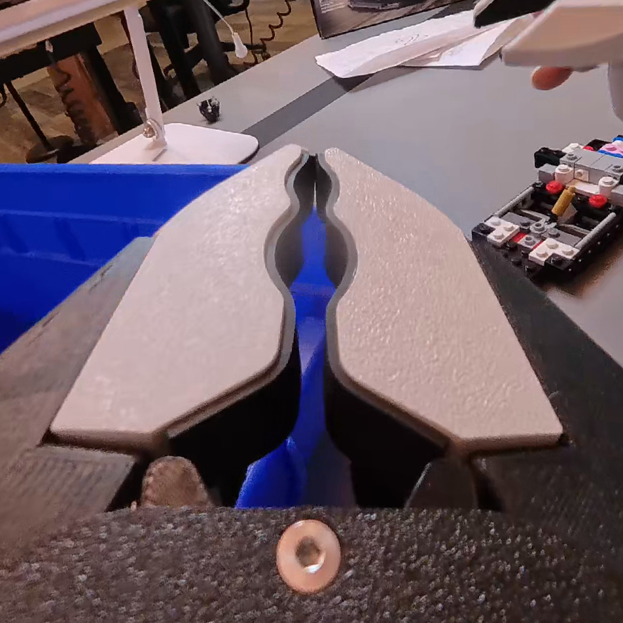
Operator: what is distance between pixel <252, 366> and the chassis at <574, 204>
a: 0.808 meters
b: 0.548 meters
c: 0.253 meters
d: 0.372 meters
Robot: c
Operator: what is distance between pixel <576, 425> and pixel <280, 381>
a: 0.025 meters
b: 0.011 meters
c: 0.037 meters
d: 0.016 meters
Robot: c
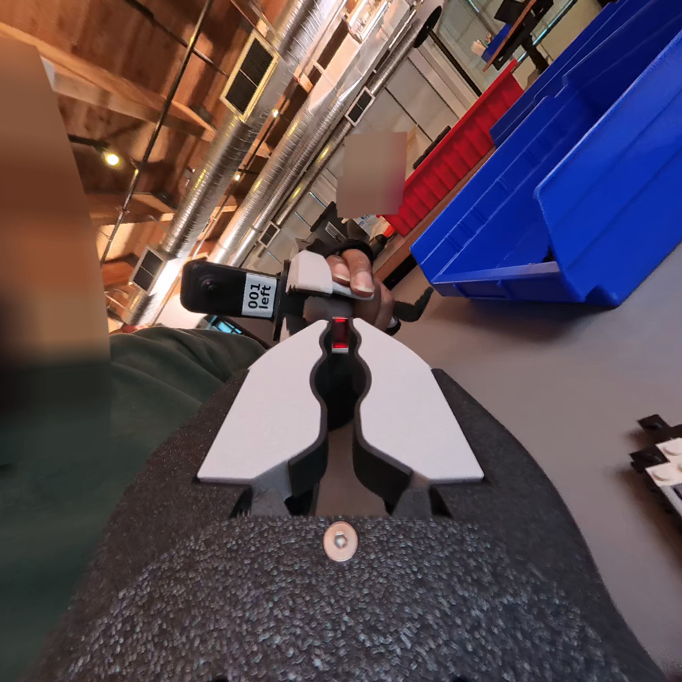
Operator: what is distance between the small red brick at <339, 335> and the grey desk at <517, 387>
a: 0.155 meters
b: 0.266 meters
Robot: a
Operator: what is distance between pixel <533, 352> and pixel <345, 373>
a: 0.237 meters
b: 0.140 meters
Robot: a
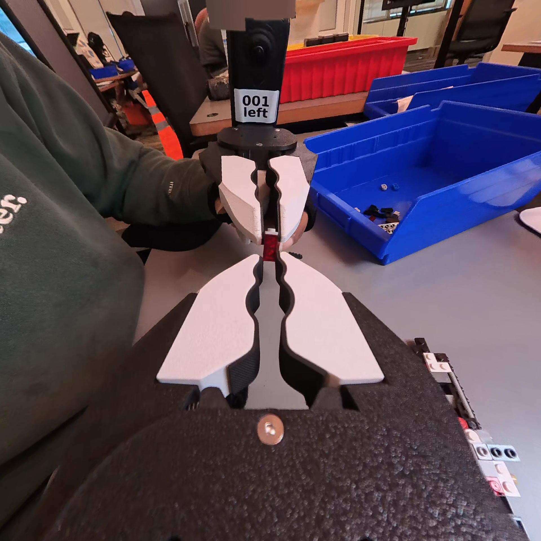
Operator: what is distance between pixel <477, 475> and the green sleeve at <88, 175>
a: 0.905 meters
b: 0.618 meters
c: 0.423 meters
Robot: c
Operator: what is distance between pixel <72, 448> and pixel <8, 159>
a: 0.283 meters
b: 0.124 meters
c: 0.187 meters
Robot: a
